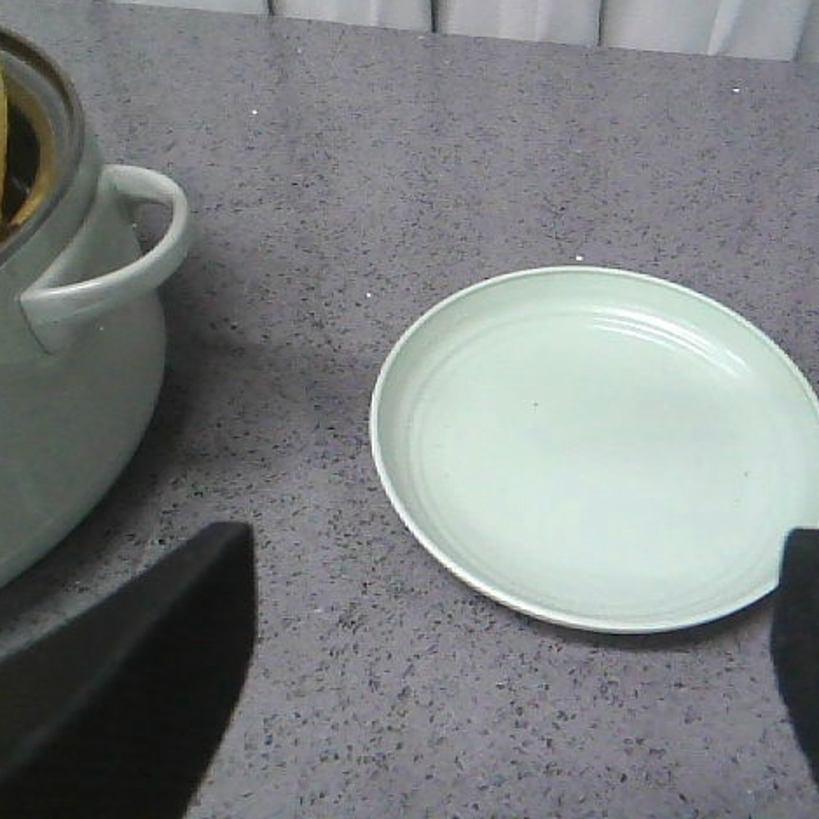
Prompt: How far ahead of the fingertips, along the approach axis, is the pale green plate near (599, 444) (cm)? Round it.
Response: About 25 centimeters.

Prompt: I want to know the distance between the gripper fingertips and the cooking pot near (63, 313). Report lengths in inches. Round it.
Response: Close to 8 inches.

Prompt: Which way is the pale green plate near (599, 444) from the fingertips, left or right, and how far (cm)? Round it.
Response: Close to 4 centimeters right.

